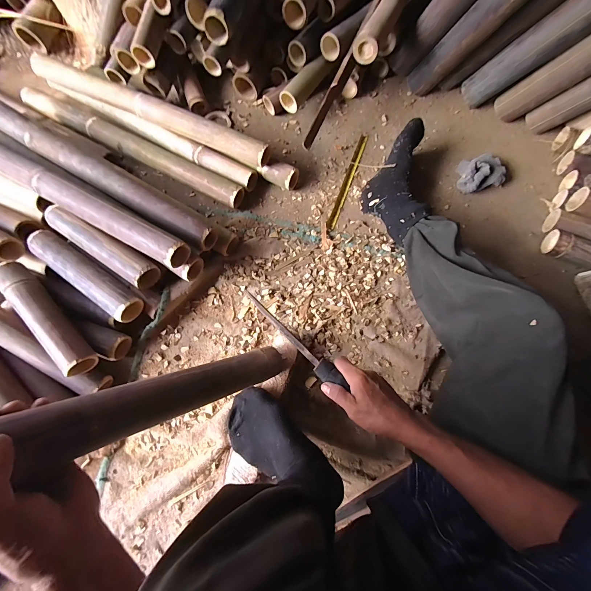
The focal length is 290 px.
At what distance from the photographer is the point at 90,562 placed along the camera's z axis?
0.254 metres

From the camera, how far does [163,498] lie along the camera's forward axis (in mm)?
540

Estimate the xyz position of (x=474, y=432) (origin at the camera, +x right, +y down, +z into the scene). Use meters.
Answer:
(0.247, 0.189, 0.400)

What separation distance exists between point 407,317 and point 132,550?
2.260 feet

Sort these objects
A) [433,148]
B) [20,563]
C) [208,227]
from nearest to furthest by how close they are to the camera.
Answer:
[20,563]
[208,227]
[433,148]

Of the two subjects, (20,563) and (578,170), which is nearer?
(20,563)

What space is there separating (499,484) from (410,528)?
116 mm

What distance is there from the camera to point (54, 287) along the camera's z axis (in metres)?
0.619

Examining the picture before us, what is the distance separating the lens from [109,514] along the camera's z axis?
20.79 inches

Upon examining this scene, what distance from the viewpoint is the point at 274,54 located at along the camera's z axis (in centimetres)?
76.0

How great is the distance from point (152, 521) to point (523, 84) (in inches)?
49.24

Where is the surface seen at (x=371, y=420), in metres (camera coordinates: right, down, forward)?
(0.107, 0.177, 0.409)

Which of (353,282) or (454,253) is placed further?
(353,282)

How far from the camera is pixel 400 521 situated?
35.1cm

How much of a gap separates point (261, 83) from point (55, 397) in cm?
90.5

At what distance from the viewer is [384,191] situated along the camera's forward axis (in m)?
0.659

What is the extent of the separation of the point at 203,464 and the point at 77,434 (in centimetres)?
33.6

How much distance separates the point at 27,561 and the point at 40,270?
0.598 m

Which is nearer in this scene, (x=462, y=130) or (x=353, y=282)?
(x=353, y=282)

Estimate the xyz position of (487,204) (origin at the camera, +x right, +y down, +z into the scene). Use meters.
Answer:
(0.478, -0.226, 0.720)

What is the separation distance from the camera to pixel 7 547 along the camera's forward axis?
211 millimetres

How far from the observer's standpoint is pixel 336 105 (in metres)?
0.800

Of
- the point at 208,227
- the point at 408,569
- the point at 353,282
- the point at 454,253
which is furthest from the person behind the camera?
the point at 353,282
